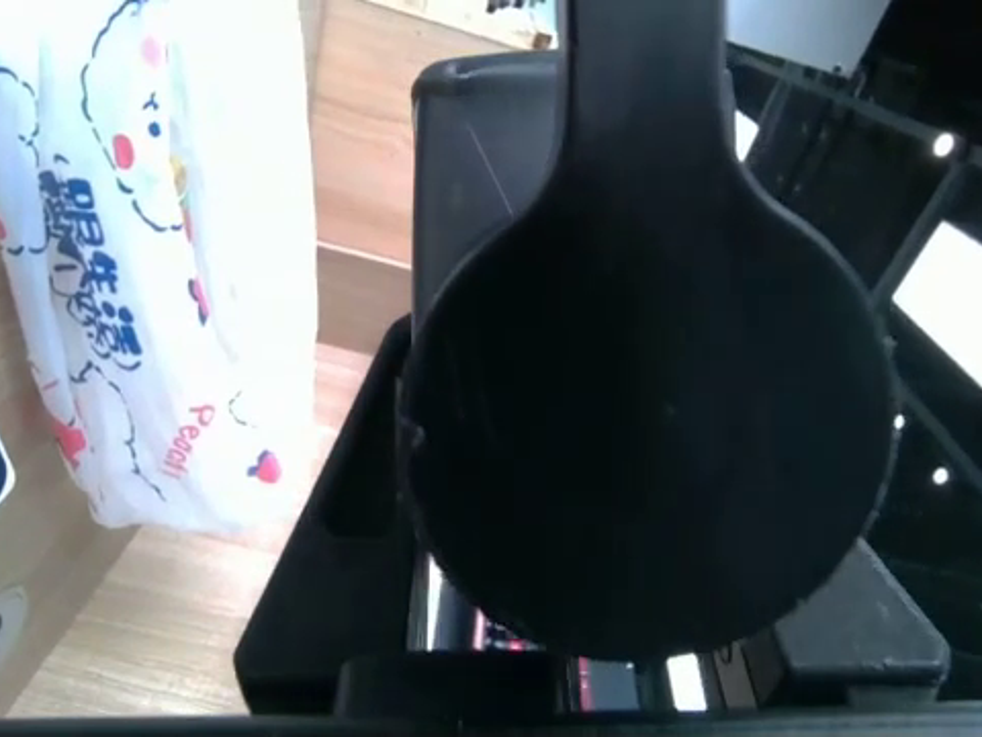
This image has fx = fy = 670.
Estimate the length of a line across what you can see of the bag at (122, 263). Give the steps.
Actual span ~ 18.7 cm
Edges: (8, 271), (314, 252)
Apparent span = sqrt((314 - 8)**2 + (271 - 252)**2) = 307 px
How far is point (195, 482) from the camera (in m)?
0.42
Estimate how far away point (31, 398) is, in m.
0.39
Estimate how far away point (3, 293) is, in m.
0.35
